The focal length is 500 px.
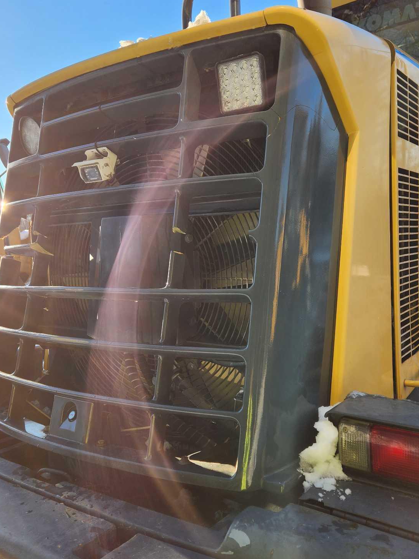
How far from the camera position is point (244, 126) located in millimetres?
1436

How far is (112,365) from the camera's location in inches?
74.3

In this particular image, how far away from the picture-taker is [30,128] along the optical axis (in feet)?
7.03

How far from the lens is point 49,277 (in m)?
2.03

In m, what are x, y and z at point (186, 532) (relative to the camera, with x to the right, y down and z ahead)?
(-0.06, 0.65, 1.28)

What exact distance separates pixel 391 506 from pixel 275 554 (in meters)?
0.33

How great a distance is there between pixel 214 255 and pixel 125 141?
0.48 metres

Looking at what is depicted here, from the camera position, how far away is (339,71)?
1477 mm

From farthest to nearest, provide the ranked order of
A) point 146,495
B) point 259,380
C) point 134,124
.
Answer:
point 134,124, point 146,495, point 259,380

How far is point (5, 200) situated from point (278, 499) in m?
1.69

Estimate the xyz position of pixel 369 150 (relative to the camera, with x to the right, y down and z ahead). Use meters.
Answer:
(0.52, -0.42, 1.63)

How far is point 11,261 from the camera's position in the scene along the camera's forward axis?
7.00ft

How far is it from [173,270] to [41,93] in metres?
1.03

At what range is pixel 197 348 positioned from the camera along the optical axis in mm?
1413

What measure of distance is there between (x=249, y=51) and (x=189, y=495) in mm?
1340

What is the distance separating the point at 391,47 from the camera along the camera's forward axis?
1.79 metres

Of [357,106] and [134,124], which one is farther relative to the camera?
[134,124]

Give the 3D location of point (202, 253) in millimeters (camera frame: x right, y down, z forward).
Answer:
(-23, -91, 1746)

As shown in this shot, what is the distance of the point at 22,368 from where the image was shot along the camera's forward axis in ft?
6.39

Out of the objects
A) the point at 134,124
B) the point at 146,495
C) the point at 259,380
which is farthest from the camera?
the point at 134,124

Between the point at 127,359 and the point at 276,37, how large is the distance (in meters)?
1.15

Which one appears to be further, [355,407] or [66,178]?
[66,178]

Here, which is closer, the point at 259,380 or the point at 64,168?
the point at 259,380
